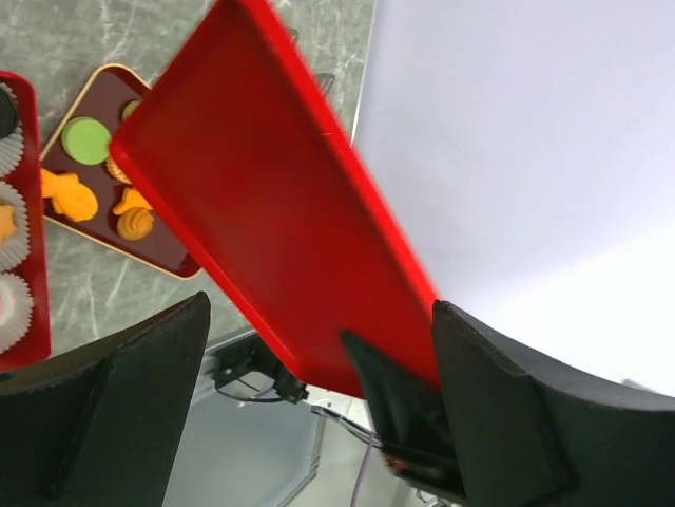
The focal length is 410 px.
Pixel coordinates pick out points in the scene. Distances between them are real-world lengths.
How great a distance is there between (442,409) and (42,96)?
0.42m

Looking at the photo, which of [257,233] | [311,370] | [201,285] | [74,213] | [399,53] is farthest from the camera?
[399,53]

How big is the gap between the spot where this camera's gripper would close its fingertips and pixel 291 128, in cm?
7.9

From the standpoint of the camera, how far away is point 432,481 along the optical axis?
0.24m

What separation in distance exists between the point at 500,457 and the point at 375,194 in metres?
0.11

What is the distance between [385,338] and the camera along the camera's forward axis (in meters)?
0.25

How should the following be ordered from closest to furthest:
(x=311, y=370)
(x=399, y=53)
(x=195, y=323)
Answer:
(x=195, y=323)
(x=311, y=370)
(x=399, y=53)

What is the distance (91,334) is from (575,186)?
2.497 ft

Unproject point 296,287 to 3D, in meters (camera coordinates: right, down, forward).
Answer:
(-0.025, 0.020, 0.269)

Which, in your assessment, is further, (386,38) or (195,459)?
(386,38)

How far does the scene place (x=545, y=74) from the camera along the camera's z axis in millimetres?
701

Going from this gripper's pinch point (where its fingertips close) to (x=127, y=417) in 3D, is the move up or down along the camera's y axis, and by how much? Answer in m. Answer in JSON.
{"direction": "down", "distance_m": 0.019}

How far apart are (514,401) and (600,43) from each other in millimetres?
787

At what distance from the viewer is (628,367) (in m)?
0.70

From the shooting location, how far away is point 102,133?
41.0cm

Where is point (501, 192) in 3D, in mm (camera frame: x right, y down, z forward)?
(309, -118, 769)

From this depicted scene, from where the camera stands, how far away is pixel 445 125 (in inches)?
31.63

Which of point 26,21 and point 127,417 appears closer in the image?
point 127,417

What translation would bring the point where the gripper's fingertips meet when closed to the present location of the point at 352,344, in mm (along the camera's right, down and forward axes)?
(17, 39, 115)

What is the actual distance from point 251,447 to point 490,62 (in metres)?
0.87

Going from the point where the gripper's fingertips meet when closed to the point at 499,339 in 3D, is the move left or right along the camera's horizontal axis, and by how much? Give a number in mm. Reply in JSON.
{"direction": "right", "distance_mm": 46}

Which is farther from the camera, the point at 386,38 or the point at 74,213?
the point at 386,38

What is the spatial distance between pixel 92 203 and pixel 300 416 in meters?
0.74

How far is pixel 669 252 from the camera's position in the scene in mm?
652

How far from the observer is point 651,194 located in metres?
0.65

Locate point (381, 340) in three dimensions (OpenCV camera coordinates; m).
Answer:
(0.027, 0.051, 0.250)

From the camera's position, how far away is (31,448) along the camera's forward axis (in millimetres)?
64
